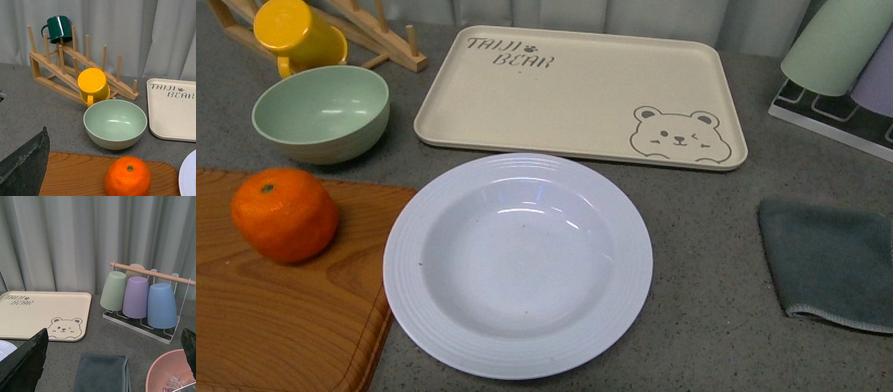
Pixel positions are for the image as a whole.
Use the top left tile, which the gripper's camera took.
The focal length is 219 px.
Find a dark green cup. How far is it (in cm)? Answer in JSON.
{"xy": [59, 27], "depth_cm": 66.7}
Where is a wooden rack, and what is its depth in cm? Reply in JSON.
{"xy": [75, 65], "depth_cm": 55.6}
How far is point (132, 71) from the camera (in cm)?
74.4
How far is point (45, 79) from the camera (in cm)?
68.9
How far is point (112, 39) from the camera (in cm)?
69.8
